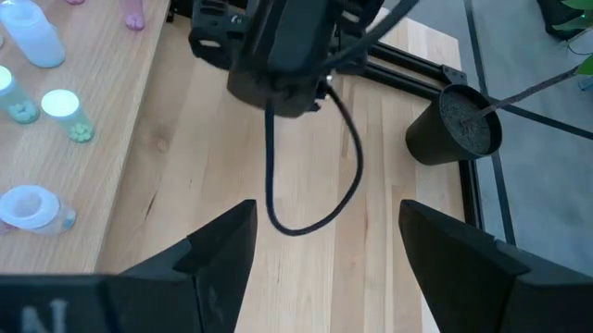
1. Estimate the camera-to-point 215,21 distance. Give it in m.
0.276
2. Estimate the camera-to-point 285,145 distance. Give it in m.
0.439
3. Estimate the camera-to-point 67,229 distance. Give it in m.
0.275
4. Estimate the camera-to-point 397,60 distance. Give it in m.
0.570
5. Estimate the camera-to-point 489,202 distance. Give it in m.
1.785
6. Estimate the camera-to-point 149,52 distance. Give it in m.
0.364
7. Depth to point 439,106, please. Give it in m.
0.434
